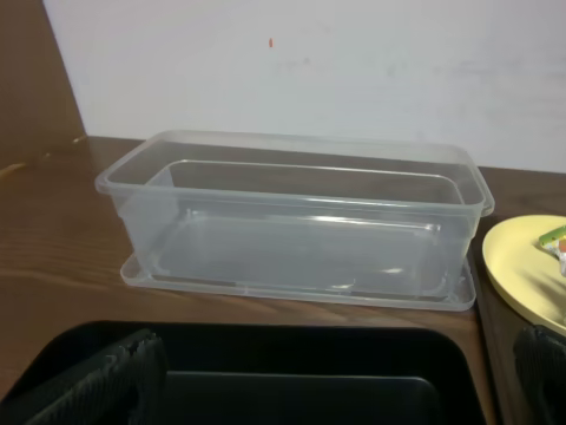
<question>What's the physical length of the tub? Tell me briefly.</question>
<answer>It measures roughly 29.0 centimeters.</answer>
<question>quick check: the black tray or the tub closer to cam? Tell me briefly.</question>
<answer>Should be the black tray.</answer>
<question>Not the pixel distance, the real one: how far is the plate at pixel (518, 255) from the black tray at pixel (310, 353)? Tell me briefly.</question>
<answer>I'd say 24.6 centimeters.</answer>
